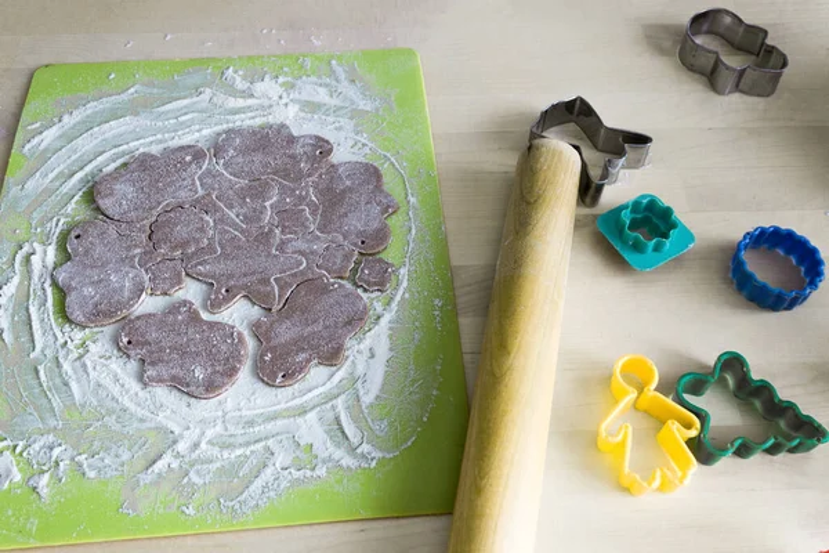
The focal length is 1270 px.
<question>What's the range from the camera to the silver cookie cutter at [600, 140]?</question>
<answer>0.813m.</answer>
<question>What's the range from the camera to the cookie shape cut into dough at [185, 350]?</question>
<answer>0.721m.</answer>
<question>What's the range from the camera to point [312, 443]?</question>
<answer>0.702m.</answer>
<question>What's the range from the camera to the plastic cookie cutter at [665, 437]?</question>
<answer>0.699m.</answer>
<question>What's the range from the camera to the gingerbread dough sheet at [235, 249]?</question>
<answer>0.756m.</answer>
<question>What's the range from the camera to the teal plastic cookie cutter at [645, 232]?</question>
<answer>0.783m.</answer>
